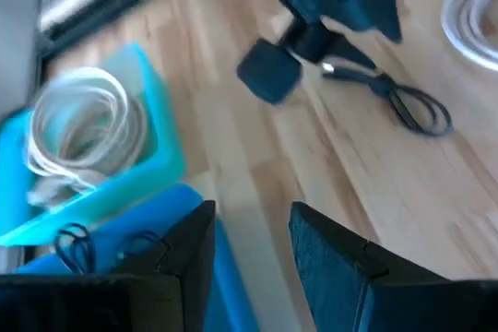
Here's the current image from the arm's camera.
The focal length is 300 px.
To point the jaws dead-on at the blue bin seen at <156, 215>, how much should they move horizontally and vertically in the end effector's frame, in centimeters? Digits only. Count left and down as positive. (8.4, 9.0)
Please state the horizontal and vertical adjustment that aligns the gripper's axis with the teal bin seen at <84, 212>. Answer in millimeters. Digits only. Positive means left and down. (177, 108)
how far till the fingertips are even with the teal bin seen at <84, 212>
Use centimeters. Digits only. 20.6
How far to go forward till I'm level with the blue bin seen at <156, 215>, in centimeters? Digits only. 16.8
